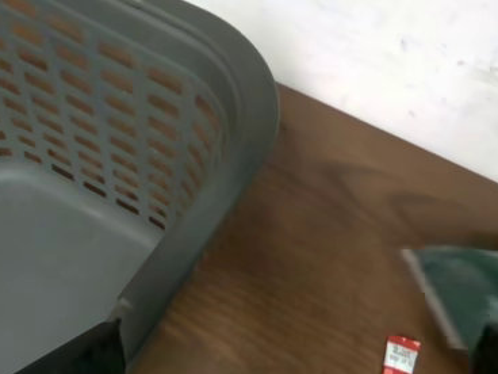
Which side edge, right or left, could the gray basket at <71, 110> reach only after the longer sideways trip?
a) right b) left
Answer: a)
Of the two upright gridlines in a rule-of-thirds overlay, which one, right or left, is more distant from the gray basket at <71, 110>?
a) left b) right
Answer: b)
